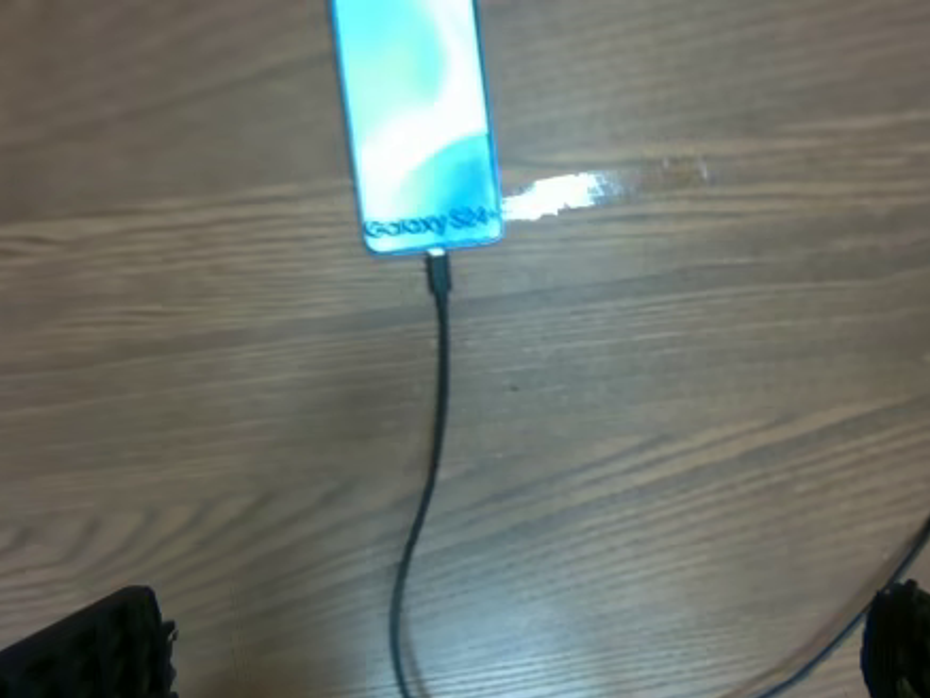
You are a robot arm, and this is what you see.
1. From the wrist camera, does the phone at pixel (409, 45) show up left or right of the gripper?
left
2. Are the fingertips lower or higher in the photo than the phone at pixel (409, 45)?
lower
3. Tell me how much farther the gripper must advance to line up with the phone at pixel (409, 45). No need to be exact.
about 33 centimeters
